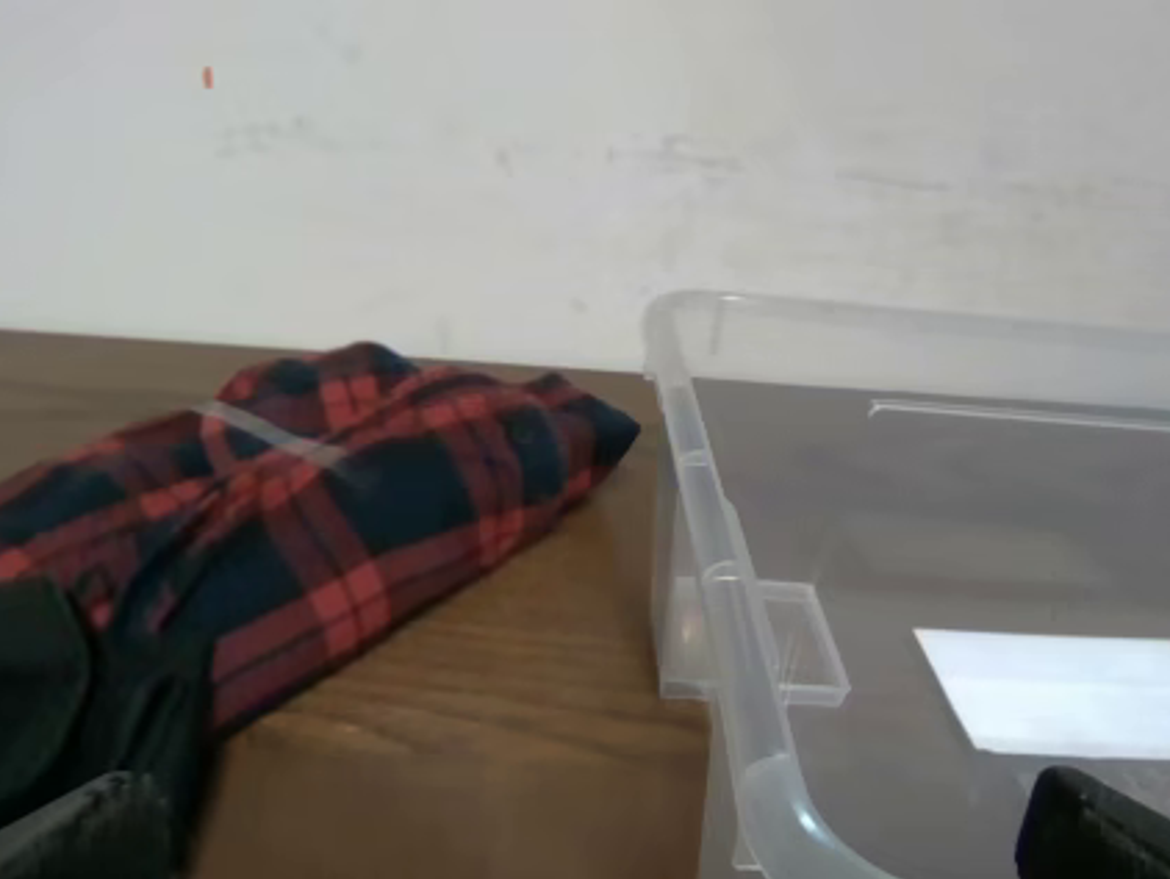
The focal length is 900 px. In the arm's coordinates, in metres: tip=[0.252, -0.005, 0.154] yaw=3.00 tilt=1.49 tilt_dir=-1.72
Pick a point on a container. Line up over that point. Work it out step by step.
Container: pixel (985, 481)
Where the gripper would land: below the picture
Gap right in the picture ≈ 0.189 m
Gap up in the picture ≈ 0.274 m
Picture right, in the arm's axes = (cos(yaw), sin(yaw)) = (cos(3.00), sin(3.00)) = (-0.990, 0.141)
Picture up, in the arm's axes = (-sin(yaw), cos(yaw)) = (-0.141, -0.990)
Move = gap right × picture right + gap up × picture up = 0.189 × (-0.990, 0.141) + 0.274 × (-0.141, -0.990) = (-0.226, -0.245) m
Target = tip + move = (0.252, -0.005) + (-0.226, -0.245) = (0.026, -0.250) m
Distance to move = √((-0.226)² + (-0.245)²) = 0.333 m
Lined up already (within 0.02 m)? 0.333 ≥ 0.02, so no
